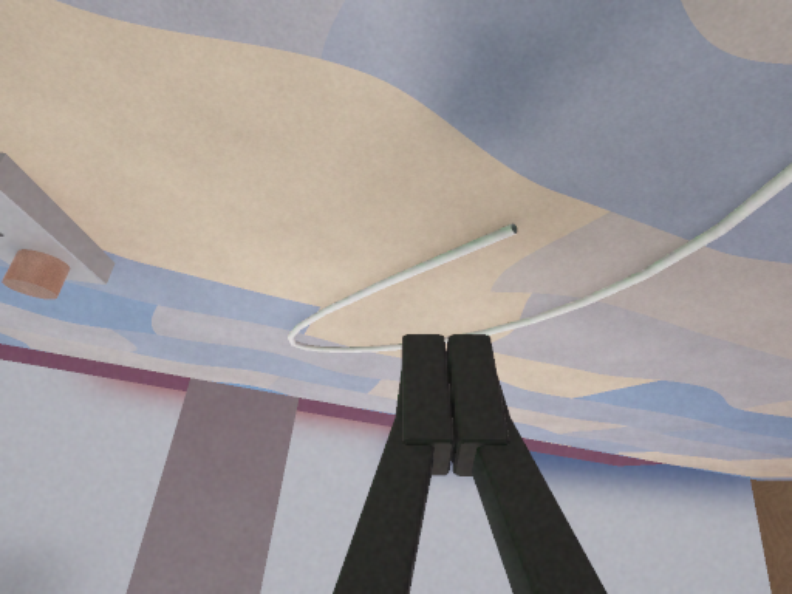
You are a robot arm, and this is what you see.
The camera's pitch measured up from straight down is 66 deg.
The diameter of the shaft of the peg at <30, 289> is 1.7 cm.
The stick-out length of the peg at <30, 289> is 1.2 cm.
